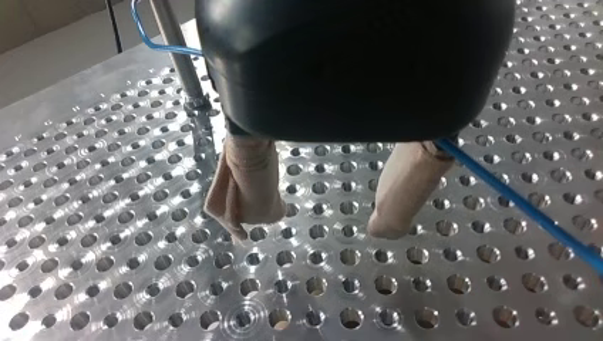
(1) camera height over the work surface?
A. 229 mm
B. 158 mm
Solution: B
